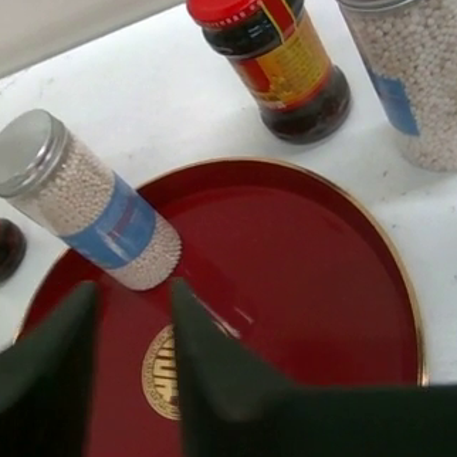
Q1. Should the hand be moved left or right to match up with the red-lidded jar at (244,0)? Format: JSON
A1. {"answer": "right"}

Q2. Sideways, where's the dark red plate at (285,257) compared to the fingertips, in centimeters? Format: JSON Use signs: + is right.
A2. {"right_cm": 9.5}

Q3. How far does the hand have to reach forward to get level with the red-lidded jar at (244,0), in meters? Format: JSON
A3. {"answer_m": 0.215}

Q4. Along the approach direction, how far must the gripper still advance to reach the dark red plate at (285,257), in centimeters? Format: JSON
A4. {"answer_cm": 13.8}

